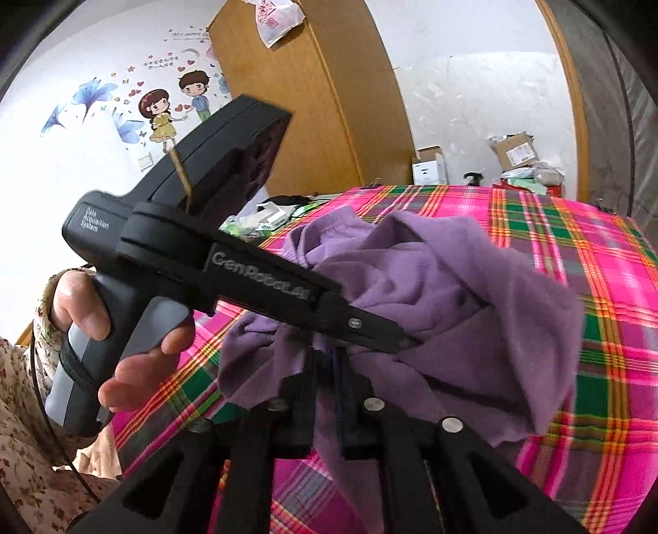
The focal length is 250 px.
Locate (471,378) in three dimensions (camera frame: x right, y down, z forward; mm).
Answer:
(78, 49, 113)

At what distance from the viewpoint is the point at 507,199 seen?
0.376m

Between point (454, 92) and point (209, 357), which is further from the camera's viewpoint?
point (454, 92)

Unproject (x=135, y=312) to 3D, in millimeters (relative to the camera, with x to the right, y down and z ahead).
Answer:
(-84, 11, 88)

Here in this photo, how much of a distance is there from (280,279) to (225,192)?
61mm

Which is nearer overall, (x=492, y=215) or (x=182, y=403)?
(x=182, y=403)

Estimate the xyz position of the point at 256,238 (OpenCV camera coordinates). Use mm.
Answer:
(-258, -183, 893)

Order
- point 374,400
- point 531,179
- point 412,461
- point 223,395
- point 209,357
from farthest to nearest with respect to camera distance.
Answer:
1. point 531,179
2. point 209,357
3. point 223,395
4. point 374,400
5. point 412,461

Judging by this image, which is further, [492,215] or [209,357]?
[492,215]

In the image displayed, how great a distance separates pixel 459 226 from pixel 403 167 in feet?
4.259

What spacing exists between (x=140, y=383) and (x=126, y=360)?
0.013 m

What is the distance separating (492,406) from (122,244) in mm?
181

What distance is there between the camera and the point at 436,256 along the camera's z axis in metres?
0.147

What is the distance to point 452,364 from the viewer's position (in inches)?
4.76

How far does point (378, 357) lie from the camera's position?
0.454ft

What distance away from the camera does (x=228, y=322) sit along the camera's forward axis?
31.9cm

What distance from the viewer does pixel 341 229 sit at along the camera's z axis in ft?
1.261

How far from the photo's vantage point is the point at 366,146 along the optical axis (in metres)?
1.002

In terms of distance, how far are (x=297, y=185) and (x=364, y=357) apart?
1.368 metres

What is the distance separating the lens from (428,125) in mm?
1115

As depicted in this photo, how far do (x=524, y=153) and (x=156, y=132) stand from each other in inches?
74.61

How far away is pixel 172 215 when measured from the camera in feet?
0.209

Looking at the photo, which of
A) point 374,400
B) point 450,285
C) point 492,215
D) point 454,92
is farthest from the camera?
point 454,92
